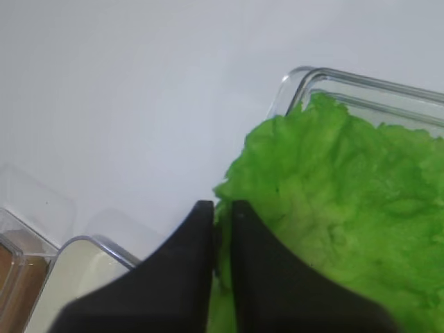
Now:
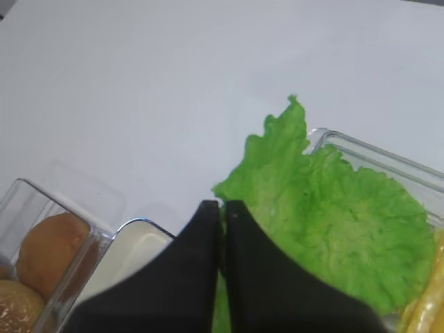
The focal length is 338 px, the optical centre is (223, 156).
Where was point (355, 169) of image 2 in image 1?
[375, 129]
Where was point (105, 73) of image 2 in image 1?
[46, 48]
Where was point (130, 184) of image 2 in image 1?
[80, 187]
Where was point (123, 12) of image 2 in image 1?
out of view
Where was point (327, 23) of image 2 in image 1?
out of view
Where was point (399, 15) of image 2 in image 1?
out of view
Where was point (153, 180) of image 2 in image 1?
[106, 178]
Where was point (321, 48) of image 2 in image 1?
out of view
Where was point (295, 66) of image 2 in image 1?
out of view
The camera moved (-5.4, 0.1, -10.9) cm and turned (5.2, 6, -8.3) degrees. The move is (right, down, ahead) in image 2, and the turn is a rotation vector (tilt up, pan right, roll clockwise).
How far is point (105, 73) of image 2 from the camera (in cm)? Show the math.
In image 1: (46, 48)
Lens distortion: small
With the camera's turn undone = (46, 48) rotated by (-5.2, -6, 8.3) degrees = (21, 48)
Parallax in x = 21 - 105 = -84 px
Pixels from centre = 21 - 223 = -202 px
Depth = (focal length × move right - pixels from centre × move ahead) / parallax = (338 × (-5.4) - (-202) × (-10.9)) / (-84) = (-1825.2 - 2201.8) / (-84) = -4027 / (-84) = 47.9 cm
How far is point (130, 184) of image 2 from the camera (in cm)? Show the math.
In image 1: (80, 187)
Lens distortion: small
With the camera's turn undone = (80, 187) rotated by (-5.2, -6, 8.3) degrees = (29, 196)
Parallax in x = 29 - 130 = -101 px
Pixels from centre = 29 - 223 = -194 px
Depth = (focal length × move right - pixels from centre × move ahead) / parallax = (338 × (-5.4) - (-194) × (-10.9)) / (-101) = (-1825.2 - 2114.6) / (-101) = -3939.8 / (-101) = 39.0 cm
